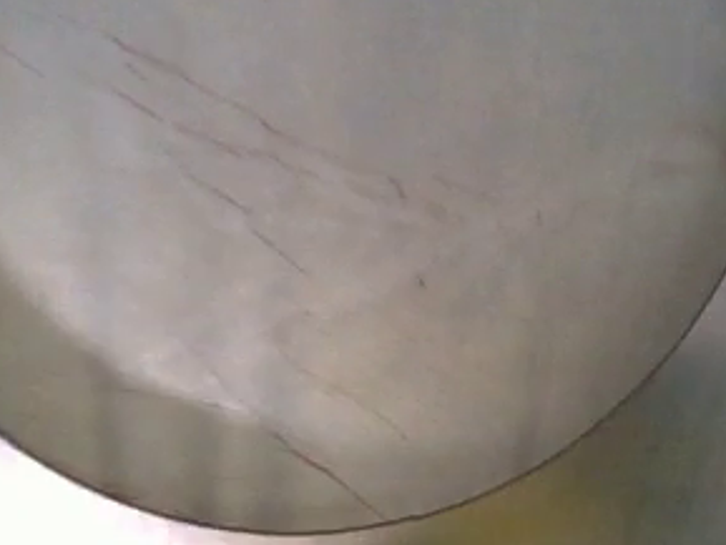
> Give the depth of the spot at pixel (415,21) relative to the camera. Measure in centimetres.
Maybe 9.1 cm.
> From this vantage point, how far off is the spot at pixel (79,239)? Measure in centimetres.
Around 10.0 cm.
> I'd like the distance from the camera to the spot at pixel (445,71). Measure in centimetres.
Depth: 9.2 cm.
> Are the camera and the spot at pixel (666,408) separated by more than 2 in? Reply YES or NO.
YES
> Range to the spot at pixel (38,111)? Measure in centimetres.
About 9.8 cm.
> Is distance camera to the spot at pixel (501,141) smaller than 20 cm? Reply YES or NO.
YES
